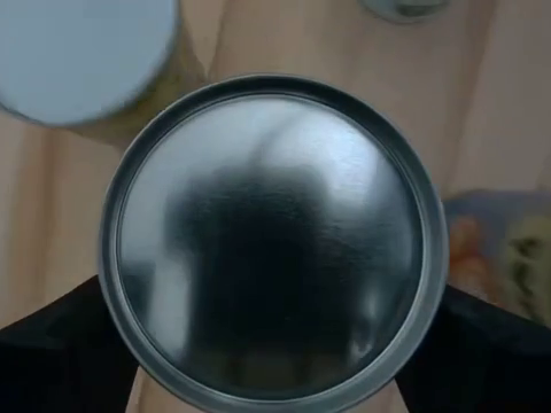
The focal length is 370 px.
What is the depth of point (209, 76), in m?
0.20
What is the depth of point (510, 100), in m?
0.20
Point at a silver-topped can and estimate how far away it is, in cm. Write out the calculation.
Pixel: (271, 234)
Endpoints: (100, 244), (444, 244)
Apparent size = 444 - 100 = 344 px
True size ≈ 6.6 cm
Distance from the camera = focal length * true size / apparent size = 370 * 6.6 / 344 = 7.1 cm
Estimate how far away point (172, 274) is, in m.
0.07
